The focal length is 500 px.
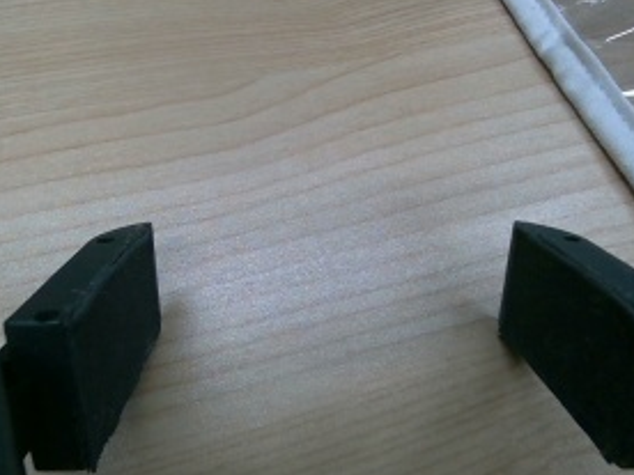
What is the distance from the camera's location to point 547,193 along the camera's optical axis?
0.548ft

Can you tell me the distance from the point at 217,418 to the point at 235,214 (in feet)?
0.187

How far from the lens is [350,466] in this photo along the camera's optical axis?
0.402ft

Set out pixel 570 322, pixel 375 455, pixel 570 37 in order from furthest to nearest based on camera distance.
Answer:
1. pixel 570 37
2. pixel 375 455
3. pixel 570 322

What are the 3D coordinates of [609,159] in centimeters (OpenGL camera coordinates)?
(10.0, 2.7, -17.6)

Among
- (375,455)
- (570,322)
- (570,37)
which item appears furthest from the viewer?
(570,37)

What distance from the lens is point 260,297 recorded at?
0.136m

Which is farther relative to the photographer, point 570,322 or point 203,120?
point 203,120

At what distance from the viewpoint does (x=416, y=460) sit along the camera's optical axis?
0.125m

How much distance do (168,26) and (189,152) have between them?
0.059 m

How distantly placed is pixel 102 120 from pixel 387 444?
12.7cm

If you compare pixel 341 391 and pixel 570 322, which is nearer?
pixel 570 322

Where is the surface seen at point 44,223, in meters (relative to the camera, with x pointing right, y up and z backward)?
(-0.078, 0.004, -0.137)

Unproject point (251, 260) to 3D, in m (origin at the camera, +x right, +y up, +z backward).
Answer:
(-0.019, -0.006, -0.141)

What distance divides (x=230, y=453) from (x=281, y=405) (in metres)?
0.017

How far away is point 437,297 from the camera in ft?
0.481

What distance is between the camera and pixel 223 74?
0.172 metres

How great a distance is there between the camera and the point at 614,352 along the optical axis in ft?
0.271

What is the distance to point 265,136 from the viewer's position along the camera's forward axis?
0.163 meters

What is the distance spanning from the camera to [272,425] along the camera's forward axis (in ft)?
0.406

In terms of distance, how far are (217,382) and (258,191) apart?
57 millimetres

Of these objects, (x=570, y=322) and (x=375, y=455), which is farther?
(x=375, y=455)

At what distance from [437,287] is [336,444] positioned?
53 millimetres
